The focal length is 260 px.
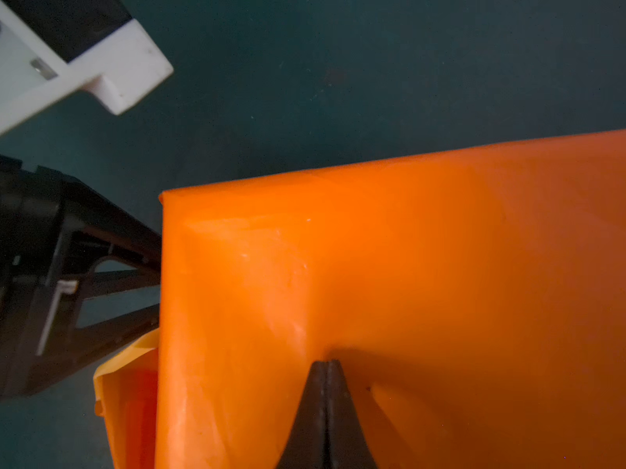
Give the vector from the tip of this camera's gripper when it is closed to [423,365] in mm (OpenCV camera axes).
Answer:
(41, -3, 4)

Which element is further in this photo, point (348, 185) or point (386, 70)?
point (386, 70)

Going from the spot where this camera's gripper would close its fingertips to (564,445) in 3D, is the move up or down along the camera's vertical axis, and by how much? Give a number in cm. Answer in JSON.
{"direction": "down", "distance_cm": 2.0}

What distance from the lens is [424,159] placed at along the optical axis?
0.11 m

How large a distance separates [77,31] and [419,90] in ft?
0.66

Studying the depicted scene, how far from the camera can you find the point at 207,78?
0.704ft

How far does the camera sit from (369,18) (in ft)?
0.71

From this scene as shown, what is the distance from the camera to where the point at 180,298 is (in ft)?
0.34

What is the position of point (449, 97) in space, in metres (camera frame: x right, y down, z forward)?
(0.105, -0.098, 0.199)

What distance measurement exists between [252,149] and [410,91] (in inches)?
5.09

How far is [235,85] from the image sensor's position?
0.21m

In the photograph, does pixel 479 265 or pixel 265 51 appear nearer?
pixel 479 265

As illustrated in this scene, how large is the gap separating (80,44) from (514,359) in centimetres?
18.5

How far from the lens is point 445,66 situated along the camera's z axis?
20.4 centimetres

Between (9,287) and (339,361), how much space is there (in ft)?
0.38

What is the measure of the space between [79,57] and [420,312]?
147mm

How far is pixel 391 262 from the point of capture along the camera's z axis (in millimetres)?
104

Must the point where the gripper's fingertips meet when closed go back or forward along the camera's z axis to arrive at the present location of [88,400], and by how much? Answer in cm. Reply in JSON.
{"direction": "forward", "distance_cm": 8.1}

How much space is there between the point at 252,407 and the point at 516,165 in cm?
13.6

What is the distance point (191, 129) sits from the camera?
20.7 centimetres

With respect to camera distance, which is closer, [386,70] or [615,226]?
[615,226]

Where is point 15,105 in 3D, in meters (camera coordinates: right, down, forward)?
(-0.094, -0.038, 0.083)

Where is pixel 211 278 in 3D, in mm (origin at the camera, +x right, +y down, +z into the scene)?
(-40, 16, 104)

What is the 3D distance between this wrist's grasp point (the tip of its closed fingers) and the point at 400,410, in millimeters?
34

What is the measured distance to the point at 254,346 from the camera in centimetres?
10.3
